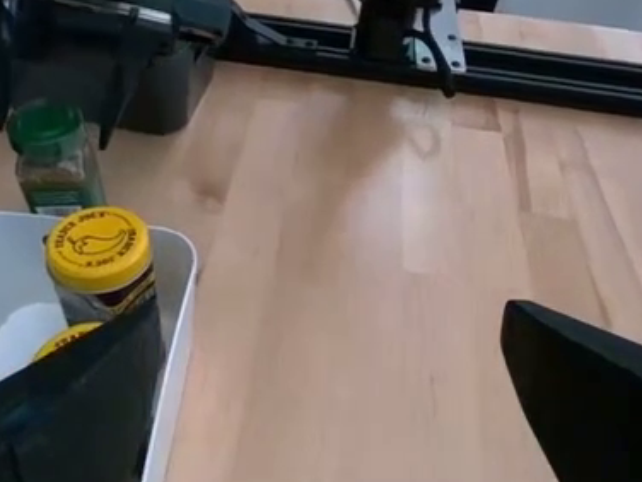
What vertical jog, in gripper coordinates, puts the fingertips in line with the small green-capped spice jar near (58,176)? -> down: 3.0 cm
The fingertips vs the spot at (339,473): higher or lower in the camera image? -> higher
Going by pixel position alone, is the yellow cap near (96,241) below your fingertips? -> no
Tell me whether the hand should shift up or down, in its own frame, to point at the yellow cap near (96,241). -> down
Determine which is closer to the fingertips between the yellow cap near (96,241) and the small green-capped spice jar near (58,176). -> the yellow cap
